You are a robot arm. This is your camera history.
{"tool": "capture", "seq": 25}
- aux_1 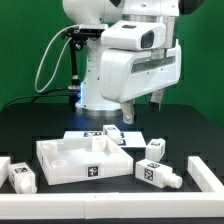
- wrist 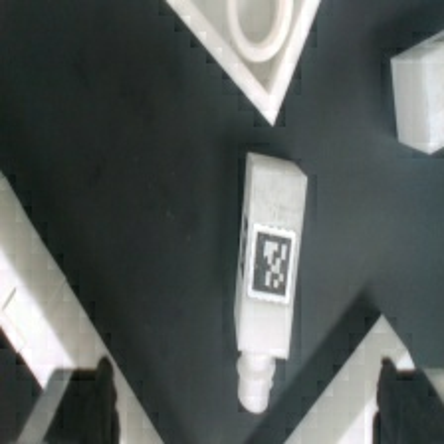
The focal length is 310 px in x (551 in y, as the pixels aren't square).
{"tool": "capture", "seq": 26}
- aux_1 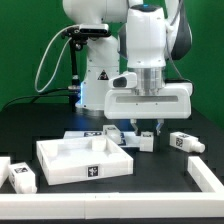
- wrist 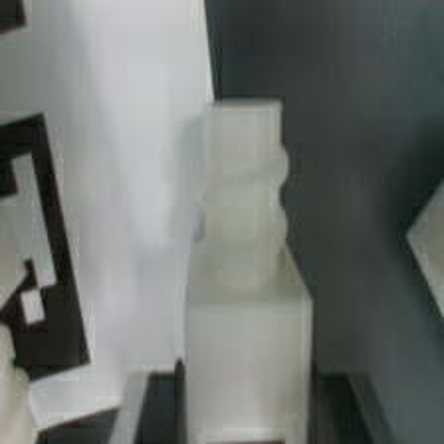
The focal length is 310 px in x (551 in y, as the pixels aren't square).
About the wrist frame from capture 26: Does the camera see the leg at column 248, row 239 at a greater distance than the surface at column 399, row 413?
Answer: No
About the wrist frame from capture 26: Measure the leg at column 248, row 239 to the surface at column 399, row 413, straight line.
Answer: 8.9 centimeters
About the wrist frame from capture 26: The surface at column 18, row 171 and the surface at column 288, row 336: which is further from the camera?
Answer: The surface at column 18, row 171
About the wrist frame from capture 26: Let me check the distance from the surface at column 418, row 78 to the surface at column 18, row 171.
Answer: 12.3 centimeters
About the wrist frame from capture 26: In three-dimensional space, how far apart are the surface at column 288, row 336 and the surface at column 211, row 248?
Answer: 2.0 centimeters
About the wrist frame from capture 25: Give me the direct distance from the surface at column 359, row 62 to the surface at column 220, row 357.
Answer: 13.8 centimeters
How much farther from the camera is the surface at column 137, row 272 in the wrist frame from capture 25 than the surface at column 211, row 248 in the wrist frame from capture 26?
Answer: 13.3 centimeters
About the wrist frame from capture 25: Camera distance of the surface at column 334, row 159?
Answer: 19.9 centimeters
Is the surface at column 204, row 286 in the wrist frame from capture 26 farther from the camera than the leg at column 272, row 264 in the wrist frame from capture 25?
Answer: No
